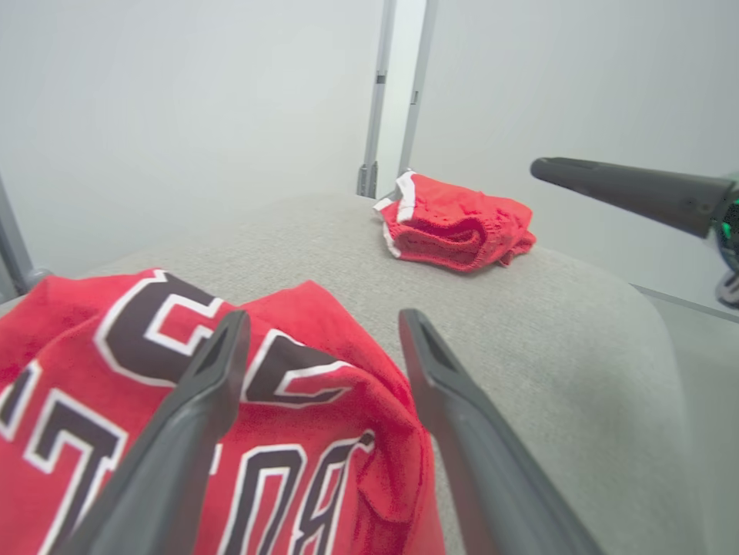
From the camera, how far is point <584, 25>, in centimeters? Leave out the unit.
87.2
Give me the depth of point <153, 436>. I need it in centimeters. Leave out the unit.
6.1
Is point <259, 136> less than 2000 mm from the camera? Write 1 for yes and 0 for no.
1
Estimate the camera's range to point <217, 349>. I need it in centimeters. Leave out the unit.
8.5
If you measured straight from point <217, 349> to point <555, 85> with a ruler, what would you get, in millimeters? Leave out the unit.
1094
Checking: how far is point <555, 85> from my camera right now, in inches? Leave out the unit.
37.4
